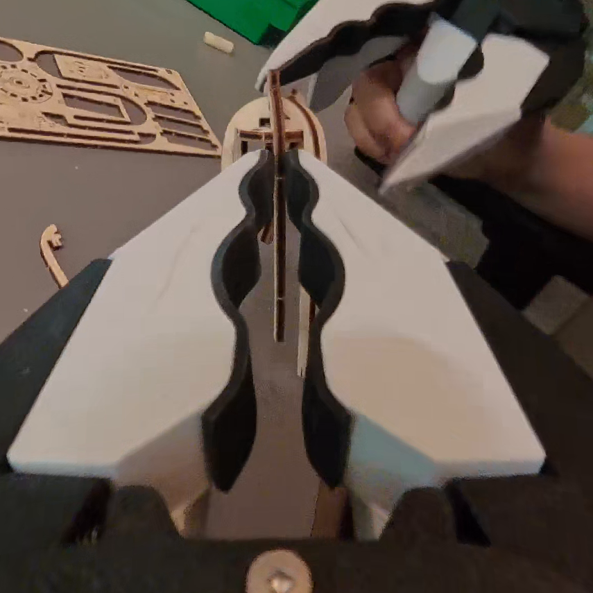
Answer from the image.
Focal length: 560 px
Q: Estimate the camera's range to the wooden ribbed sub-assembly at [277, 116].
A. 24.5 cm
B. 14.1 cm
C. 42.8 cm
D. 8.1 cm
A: B. 14.1 cm
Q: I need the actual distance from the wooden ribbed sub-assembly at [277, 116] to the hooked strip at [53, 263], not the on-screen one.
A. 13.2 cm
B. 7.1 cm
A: A. 13.2 cm
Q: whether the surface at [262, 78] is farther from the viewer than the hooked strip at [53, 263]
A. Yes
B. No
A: B. No
